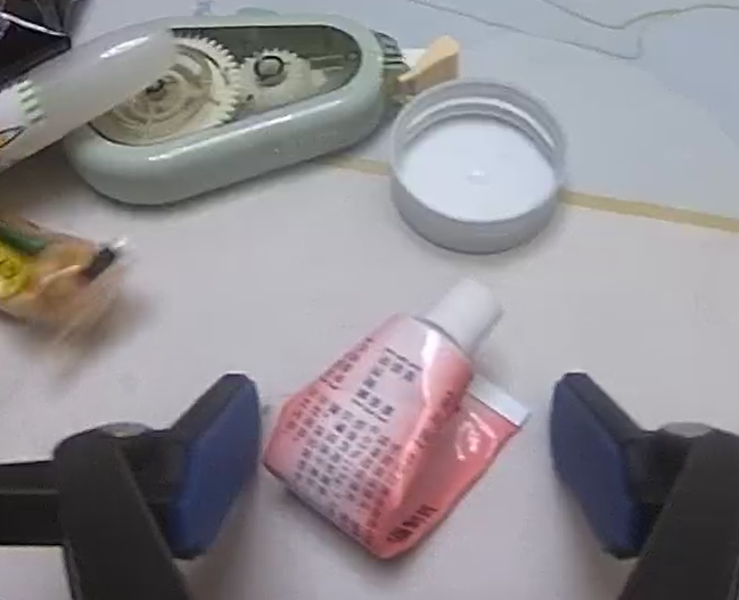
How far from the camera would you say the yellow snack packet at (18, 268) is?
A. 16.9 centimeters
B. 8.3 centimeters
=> A.
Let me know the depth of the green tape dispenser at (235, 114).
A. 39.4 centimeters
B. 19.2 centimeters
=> B.
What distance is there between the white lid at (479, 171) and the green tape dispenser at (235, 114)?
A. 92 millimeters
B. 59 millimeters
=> B.
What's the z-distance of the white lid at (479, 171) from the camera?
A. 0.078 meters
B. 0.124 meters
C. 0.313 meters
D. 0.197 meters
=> D.
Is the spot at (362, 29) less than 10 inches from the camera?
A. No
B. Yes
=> B.
